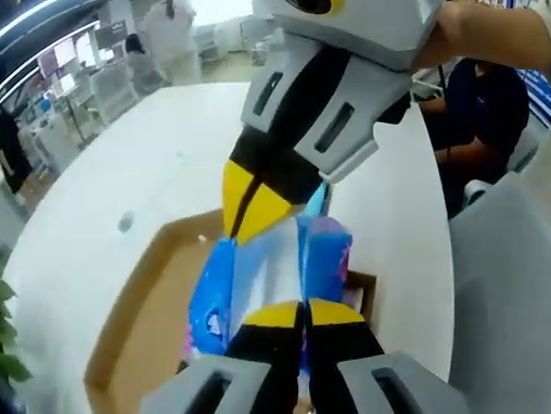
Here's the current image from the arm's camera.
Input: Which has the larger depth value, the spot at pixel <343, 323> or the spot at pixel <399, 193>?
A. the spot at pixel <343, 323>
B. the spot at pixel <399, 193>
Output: B. the spot at pixel <399, 193>
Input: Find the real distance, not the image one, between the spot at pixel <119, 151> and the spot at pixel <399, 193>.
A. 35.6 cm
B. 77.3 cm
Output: B. 77.3 cm
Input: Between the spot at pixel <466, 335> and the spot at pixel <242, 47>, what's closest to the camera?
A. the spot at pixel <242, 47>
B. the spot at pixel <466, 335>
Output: B. the spot at pixel <466, 335>
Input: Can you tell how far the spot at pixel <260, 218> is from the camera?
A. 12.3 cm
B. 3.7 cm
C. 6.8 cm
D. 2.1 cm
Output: A. 12.3 cm
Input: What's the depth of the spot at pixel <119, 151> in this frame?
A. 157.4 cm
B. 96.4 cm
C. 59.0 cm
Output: C. 59.0 cm
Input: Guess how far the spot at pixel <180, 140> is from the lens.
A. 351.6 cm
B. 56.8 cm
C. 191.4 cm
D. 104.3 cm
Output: B. 56.8 cm
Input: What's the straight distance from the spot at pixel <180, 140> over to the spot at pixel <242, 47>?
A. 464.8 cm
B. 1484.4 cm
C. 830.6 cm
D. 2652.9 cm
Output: A. 464.8 cm
